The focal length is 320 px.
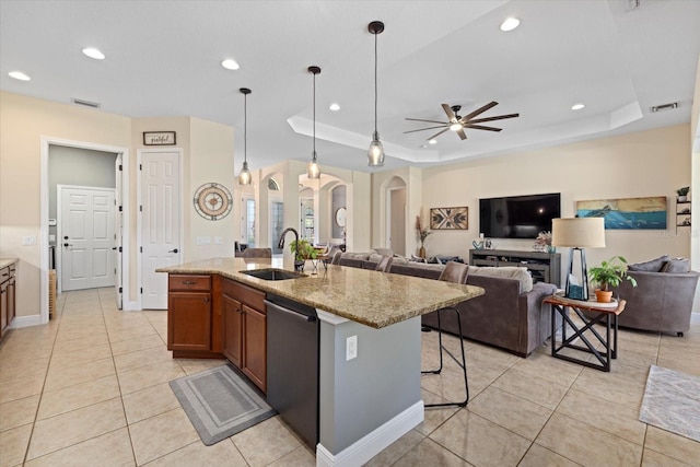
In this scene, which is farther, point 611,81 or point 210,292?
point 611,81

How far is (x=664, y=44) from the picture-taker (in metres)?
2.68

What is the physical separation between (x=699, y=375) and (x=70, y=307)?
24.4ft

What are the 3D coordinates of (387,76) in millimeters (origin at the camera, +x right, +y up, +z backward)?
(453, 1890, -3814)

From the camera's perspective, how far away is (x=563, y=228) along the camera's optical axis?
301cm

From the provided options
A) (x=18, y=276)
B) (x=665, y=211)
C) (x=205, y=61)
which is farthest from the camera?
(x=665, y=211)

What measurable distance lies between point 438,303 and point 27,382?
3.22m

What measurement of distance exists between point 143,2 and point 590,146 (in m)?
6.59

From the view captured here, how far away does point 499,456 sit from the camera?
69.2 inches

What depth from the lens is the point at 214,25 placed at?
2.53 meters

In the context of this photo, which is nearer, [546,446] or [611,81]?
[546,446]

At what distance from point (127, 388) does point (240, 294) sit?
110 cm

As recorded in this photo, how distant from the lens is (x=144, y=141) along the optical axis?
15.0ft

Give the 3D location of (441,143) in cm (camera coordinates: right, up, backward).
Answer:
(194, 190, -674)

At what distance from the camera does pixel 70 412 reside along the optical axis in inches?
83.7

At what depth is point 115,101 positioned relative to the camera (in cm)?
396

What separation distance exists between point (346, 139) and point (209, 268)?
3.89 meters

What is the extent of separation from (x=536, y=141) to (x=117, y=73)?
6.41m

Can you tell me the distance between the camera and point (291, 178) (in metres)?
7.20

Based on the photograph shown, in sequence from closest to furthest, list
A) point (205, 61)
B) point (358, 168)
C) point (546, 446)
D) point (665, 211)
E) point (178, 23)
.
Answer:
point (546, 446) < point (178, 23) < point (205, 61) < point (665, 211) < point (358, 168)

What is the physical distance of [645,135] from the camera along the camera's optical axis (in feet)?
16.4

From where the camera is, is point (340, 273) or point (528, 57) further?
point (528, 57)

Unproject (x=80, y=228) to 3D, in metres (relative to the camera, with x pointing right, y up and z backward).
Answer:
(-5.17, 0.10, -6.09)
